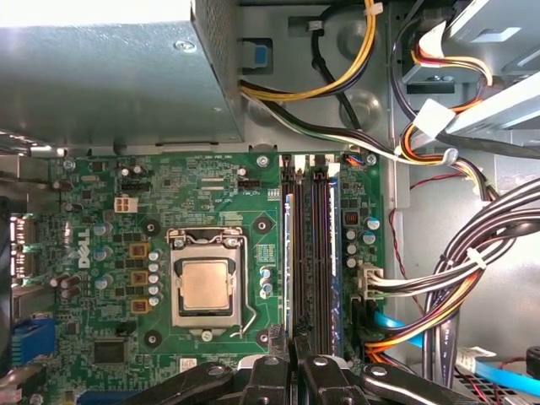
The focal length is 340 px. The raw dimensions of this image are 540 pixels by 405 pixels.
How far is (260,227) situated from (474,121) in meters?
0.137

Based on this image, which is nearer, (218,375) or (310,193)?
(218,375)

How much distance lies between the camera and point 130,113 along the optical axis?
6.52 inches

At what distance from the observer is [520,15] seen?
0.154 metres

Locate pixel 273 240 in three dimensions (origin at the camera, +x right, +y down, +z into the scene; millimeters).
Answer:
(3, 22, 228)

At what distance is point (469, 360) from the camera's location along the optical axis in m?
0.188

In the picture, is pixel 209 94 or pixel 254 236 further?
pixel 254 236

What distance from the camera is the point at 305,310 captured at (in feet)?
0.722

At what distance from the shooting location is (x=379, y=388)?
0.298 feet

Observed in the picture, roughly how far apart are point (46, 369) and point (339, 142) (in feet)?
0.832

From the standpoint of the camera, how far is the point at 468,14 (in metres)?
0.156

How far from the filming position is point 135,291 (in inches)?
8.91

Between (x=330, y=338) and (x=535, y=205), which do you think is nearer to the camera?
(x=535, y=205)

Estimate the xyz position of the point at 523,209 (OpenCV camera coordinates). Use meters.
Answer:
(0.125, 0.001, 0.162)

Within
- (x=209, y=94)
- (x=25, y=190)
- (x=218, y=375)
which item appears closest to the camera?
(x=218, y=375)

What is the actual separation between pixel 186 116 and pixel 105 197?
0.098m

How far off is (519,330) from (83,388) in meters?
0.315

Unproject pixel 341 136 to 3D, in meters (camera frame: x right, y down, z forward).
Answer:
(0.049, -0.048, 0.225)

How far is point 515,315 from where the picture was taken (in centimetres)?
24.6

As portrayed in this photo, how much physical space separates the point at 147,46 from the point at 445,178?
220 millimetres

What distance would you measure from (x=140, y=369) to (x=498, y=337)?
10.20 inches

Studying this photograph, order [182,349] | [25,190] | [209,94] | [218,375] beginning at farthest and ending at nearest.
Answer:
[182,349] → [25,190] → [209,94] → [218,375]

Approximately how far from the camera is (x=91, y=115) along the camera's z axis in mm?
168
